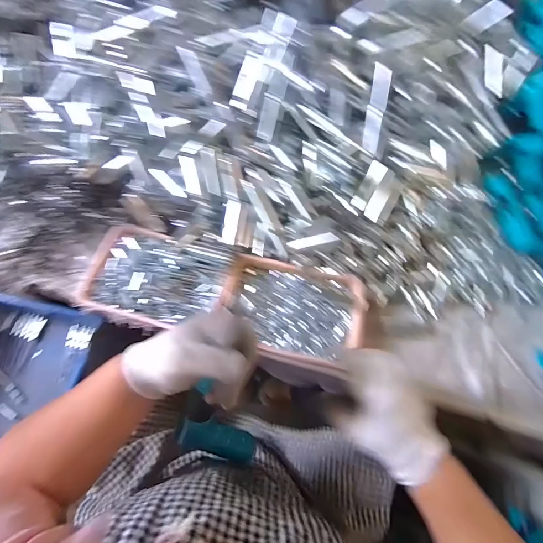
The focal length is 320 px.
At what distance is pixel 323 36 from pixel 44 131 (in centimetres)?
45.6

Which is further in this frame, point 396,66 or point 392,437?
point 396,66

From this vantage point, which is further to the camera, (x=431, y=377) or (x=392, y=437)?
(x=431, y=377)

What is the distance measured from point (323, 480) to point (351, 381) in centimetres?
27.6

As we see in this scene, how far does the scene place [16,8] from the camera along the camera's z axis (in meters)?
0.53

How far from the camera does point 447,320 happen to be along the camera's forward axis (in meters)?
0.50

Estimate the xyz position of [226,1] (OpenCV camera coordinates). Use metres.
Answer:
(-0.066, -0.395, 0.463)

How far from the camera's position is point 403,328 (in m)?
0.49

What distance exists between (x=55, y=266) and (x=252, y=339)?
1.350ft

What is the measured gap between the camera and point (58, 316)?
2.669 feet

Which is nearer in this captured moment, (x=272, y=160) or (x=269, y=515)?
(x=269, y=515)

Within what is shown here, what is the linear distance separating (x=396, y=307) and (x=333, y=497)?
0.31 m

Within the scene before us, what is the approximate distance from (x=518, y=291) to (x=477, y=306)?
2.93 inches

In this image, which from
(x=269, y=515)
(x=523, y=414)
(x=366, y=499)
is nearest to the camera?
(x=269, y=515)

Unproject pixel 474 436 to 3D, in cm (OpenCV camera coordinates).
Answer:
(29.5, 24.0, 46.1)

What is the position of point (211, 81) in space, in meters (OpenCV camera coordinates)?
(-0.088, -0.278, 0.464)

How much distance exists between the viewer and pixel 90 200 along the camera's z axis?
0.52 m

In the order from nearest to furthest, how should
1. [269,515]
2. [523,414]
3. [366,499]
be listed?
[269,515]
[523,414]
[366,499]

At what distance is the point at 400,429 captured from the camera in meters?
0.32

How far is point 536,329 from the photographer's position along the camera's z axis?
1.674 ft

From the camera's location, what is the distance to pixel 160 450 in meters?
0.51

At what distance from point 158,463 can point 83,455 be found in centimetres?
23.5

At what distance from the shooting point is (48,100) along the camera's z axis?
514mm
